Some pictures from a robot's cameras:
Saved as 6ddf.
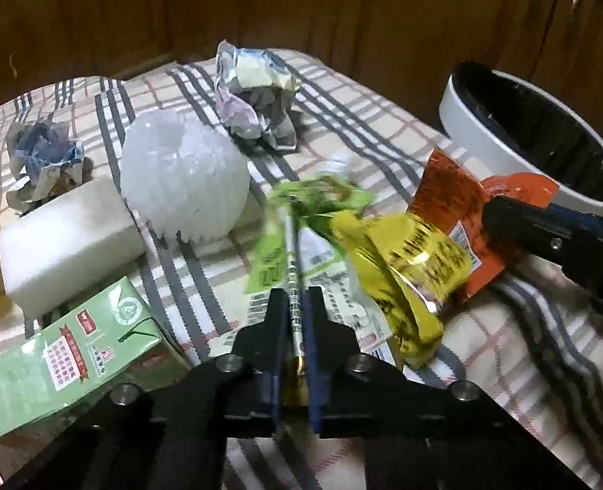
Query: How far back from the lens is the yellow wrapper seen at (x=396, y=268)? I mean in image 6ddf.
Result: 5.2 inches
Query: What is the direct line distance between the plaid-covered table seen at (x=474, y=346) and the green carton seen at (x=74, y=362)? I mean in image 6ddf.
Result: 6.5 inches
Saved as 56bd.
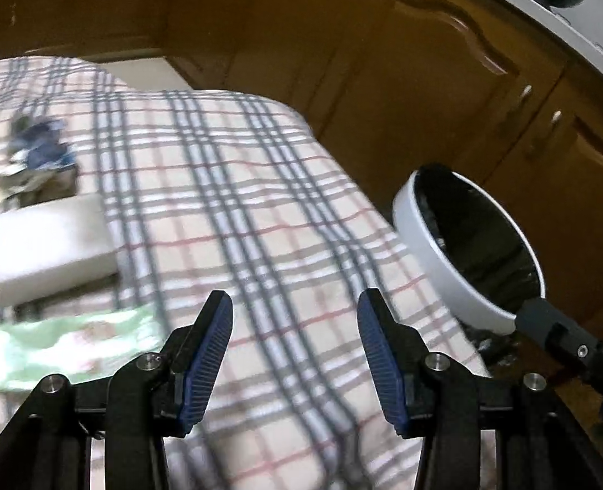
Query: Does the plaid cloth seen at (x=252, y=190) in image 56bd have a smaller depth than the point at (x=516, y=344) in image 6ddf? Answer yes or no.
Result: no
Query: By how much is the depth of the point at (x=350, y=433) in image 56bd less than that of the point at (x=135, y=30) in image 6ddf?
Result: 35.8 inches
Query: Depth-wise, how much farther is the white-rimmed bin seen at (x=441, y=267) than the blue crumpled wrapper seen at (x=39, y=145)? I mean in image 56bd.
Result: 3.3 inches
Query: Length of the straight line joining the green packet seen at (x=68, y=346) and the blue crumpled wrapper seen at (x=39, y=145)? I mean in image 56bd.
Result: 5.8 inches
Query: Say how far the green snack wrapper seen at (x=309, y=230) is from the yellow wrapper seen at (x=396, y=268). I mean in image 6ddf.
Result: 1.7 inches
